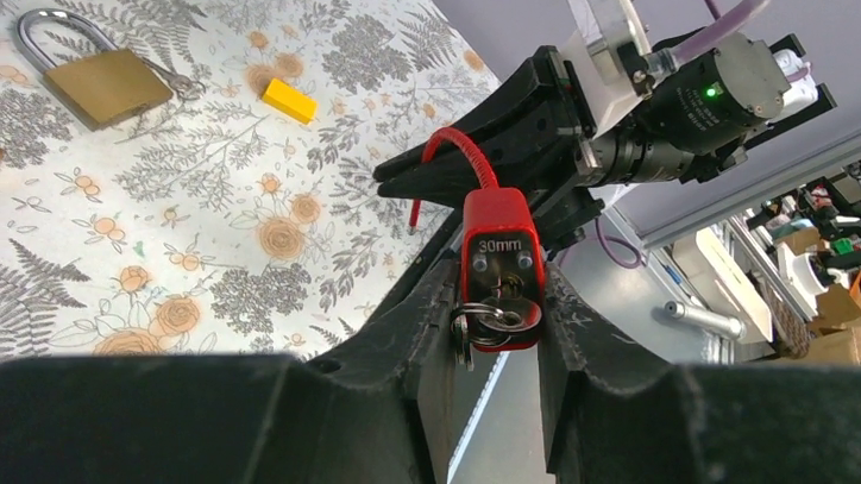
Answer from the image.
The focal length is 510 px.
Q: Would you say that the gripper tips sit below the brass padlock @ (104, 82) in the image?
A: Yes.
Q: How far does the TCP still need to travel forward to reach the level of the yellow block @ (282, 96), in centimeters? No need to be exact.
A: Something like 33 centimeters.
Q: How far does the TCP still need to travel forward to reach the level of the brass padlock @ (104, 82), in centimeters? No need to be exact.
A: Something like 24 centimeters.
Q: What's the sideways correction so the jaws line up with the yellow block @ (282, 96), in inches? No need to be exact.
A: 9 inches left, more or less.
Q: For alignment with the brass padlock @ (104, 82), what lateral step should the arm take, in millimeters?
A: 309 millimeters left, more or less.
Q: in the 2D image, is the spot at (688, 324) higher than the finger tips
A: No.
